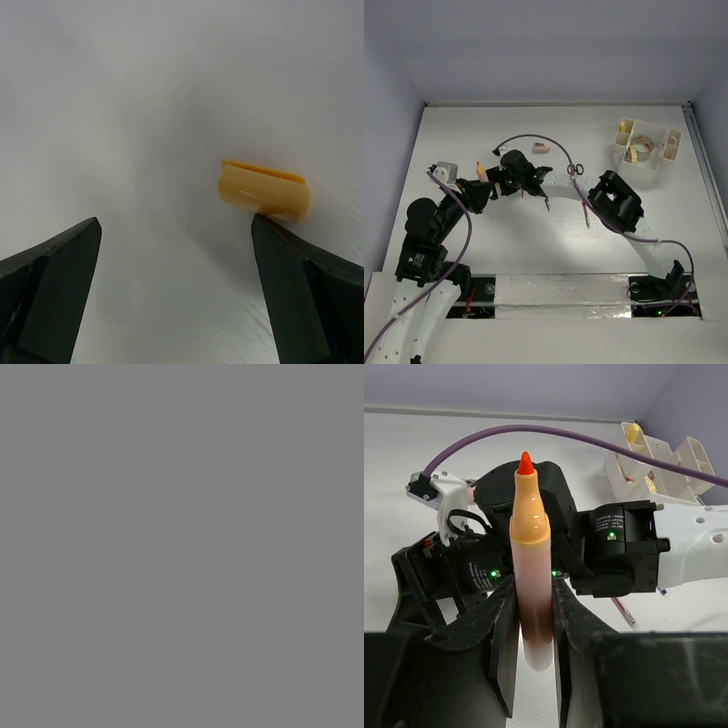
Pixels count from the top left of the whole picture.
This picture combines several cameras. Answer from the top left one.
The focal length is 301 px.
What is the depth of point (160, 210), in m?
0.173
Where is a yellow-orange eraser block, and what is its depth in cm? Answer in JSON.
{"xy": [262, 191], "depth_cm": 13.5}
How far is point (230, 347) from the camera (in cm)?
15.7
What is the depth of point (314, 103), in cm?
13.4
